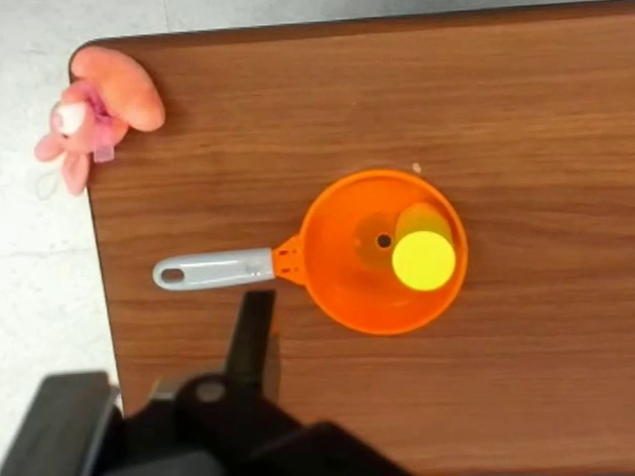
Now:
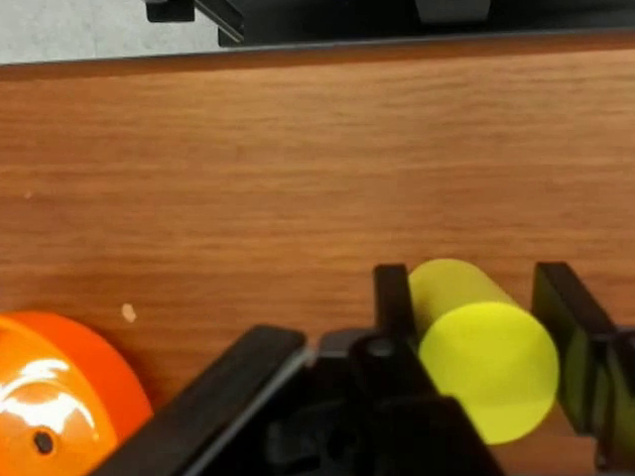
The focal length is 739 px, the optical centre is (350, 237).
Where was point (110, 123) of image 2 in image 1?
[405, 59]
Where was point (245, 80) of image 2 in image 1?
[487, 32]
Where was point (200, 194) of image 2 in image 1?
[459, 98]
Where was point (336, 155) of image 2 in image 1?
[539, 73]
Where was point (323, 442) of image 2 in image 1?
on the gripper
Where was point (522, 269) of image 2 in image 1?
out of view
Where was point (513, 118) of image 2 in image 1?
out of view
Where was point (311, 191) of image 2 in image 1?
[524, 94]
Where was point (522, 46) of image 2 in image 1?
out of view
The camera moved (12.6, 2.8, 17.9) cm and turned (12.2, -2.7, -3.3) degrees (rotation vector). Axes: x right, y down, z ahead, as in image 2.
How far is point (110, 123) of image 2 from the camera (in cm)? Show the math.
Match in image 1: (405, 59)
Lens distortion: small
Without the rotation = (405, 59) rotated by (-12.2, 2.7, 3.3) degrees = (444, 224)
Shift in x = 444 - 110 = 334 px
Pixels from centre = 444 - 350 = 94 px
Depth = (focal length * move right - pixels from centre * move ahead) / shift = (739 * 12.6 - 94 * 17.9) / 334 = (9311.4 - 1682.6) / 334 = 7628.8 / 334 = 22.8 cm
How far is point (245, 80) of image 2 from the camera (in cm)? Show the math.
Match in image 1: (487, 32)
Lens distortion: small
Without the rotation = (487, 32) rotated by (-12.2, 2.7, 3.3) degrees = (525, 202)
Shift in x = 525 - 245 = 280 px
Pixels from centre = 525 - 350 = 175 px
Depth = (focal length * move right - pixels from centre * move ahead) / shift = (739 * 12.6 - 175 * 17.9) / 280 = (9311.4 - 3132.5) / 280 = 6178.9 / 280 = 22.1 cm
